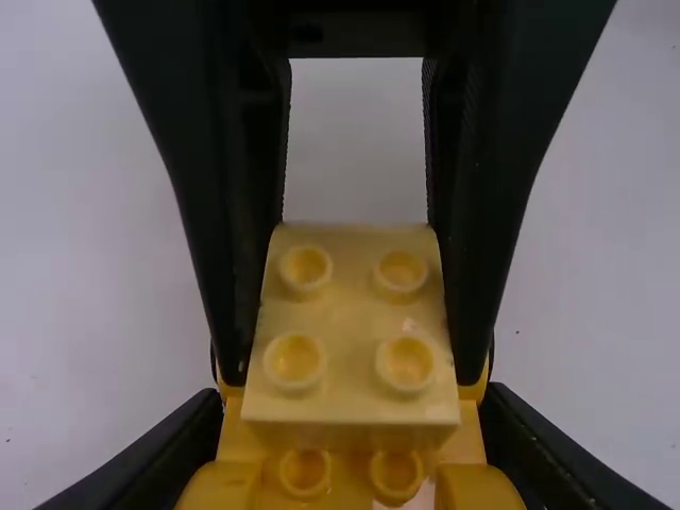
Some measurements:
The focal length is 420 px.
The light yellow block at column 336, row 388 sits 1.2 inches from the gripper's fingertips.
